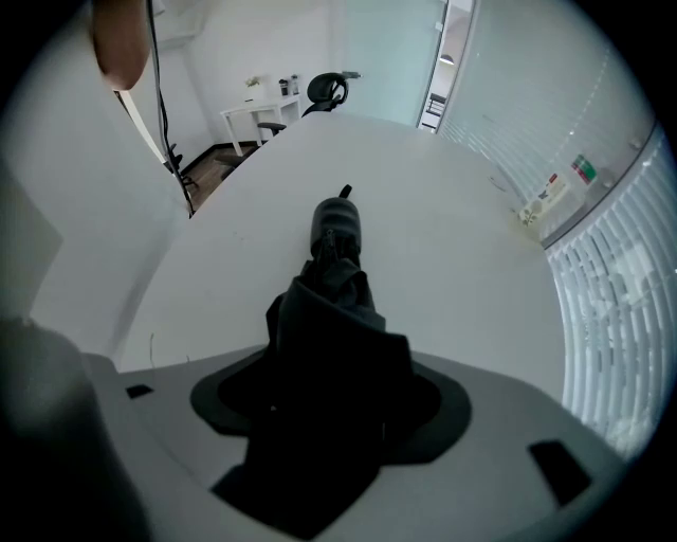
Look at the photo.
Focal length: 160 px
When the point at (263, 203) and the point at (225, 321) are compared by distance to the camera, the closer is the point at (225, 321).
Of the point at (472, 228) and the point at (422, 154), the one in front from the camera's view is the point at (472, 228).
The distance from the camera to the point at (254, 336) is 115 mm.
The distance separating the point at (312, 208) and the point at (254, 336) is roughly 139 mm.
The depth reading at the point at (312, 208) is 170 mm.
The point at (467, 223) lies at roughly 180 mm from the camera.
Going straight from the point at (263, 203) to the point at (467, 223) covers 265 mm.
